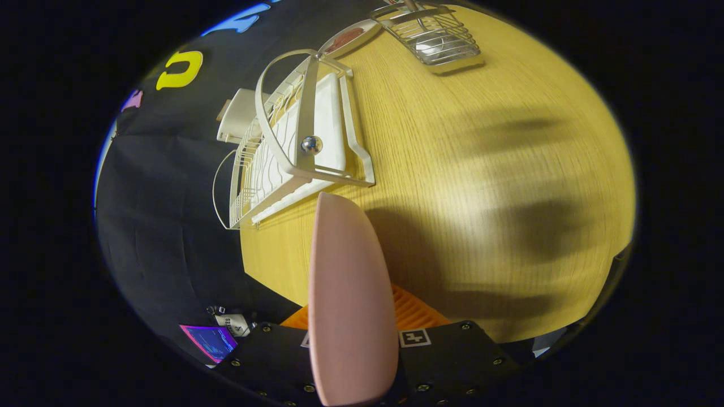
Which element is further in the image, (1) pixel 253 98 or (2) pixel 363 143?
(1) pixel 253 98

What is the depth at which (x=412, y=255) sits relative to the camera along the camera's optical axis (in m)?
0.158

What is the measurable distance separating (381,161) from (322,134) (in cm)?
11.8

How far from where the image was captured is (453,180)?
13.7 centimetres

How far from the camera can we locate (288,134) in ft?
1.034

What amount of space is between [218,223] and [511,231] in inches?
44.50

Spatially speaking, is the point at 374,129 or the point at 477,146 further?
the point at 374,129

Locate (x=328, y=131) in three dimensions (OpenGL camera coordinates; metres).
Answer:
(-0.053, 0.123, -0.228)

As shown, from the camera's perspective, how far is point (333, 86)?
0.215m

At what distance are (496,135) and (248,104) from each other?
642 millimetres

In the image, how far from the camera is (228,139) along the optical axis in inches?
15.97

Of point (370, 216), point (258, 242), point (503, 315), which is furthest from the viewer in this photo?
point (258, 242)

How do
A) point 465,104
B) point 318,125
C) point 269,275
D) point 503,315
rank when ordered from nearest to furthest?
point 503,315
point 465,104
point 318,125
point 269,275

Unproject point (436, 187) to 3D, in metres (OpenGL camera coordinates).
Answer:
(0.057, 0.022, -0.147)

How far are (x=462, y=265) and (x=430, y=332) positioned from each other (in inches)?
3.03

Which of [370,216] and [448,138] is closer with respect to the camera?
[448,138]

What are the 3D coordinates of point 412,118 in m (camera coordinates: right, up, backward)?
(0.045, 0.107, -0.162)

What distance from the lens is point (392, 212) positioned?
0.574 ft

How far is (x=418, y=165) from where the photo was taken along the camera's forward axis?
158mm

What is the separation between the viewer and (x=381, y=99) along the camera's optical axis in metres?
0.189

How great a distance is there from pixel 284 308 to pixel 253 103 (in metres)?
1.214

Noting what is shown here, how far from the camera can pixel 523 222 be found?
98 mm

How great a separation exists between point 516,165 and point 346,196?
7.08 inches
